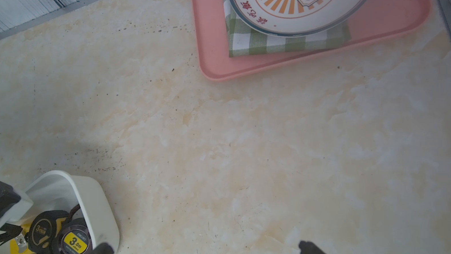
Advance the TCP 100 mm along its approach direction: would it remain short of the pink tray at (395, 10)?
yes
For the pink tray at (395, 10), give the up-or-down offset from the gripper's boresight in the wrist image.
Measured in the wrist cam image, the pink tray at (395, 10)'s vertical distance from the end effector's aim line is 115 mm up.
Forward distance along the tool axis, fingertips to the tape measure at (46, 224)?
For the fingertips to be even with the tape measure at (46, 224), the arm must advance 144 mm.
The pink tray at (395, 10), left of the hand or right of it?
Aligning the TCP with the pink tray at (395, 10) requires a shift to the right.
